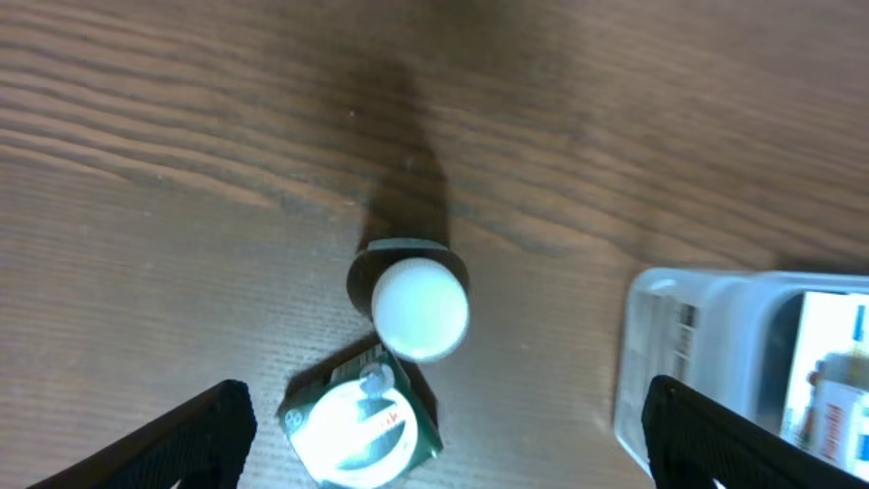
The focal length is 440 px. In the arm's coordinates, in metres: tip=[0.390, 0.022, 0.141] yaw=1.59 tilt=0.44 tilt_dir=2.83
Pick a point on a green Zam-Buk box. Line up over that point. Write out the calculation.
Green Zam-Buk box: pixel (360, 428)
Spot straight below the gripper: (415, 351)
Offset right in the picture ≈ -0.019 m
Offset up in the picture ≈ -0.065 m
Picture right, in the arm's axes = (cos(yaw), sin(yaw)) = (cos(1.59), sin(1.59)) = (-0.019, 1.000)
Picture up, in the arm's axes = (-sin(yaw), cos(yaw)) = (-1.000, -0.019)
Move = offset right × picture right + offset up × picture up = -0.019 × (-0.019, 1.000) + (-0.065) × (-1.000, -0.019) = (0.065, -0.018) m
Target = tip + move = (0.390, 0.022) + (0.065, -0.018) = (0.455, 0.004) m
Length of the move = √(0.065² + (-0.018)²) = 0.067 m
Already lined up (within 0.02 m)? 0.067 ≥ 0.02, so no
